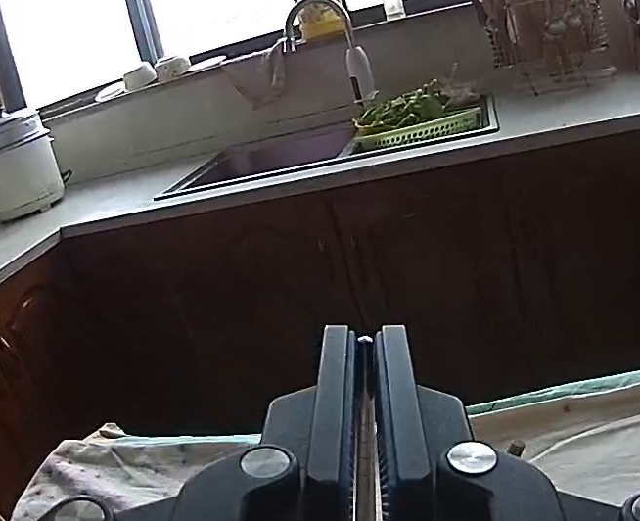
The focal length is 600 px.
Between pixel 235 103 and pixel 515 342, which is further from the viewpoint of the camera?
pixel 235 103

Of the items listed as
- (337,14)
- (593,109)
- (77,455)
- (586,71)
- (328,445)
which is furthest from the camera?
(337,14)

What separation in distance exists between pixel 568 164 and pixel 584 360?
470 millimetres

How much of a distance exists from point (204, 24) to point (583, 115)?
1.350 meters

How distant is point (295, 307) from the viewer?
1.376m

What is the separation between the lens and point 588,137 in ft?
3.436

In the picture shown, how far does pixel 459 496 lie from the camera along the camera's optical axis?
0.250 feet

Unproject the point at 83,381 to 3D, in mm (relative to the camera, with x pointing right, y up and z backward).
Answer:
(-609, -323, -1458)

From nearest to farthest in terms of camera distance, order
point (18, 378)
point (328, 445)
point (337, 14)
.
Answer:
point (328, 445) < point (18, 378) < point (337, 14)

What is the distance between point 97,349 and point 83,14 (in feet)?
4.149

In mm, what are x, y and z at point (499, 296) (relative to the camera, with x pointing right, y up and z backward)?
(380, -81, -1245)

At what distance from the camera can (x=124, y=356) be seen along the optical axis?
1.568 meters

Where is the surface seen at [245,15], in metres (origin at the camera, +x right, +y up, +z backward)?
(-0.257, 0.806, -1.875)

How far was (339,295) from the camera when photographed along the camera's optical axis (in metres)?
1.335

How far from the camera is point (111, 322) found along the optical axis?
5.014 feet

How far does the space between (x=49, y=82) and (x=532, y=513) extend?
8.043 feet

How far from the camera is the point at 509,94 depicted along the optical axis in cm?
146.6

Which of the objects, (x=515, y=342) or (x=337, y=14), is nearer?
(x=515, y=342)

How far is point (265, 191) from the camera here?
126.0cm

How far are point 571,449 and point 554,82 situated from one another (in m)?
1.205

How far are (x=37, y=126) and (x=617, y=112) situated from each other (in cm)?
161.6

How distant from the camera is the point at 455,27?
151.4 centimetres

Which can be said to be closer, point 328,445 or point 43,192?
point 328,445
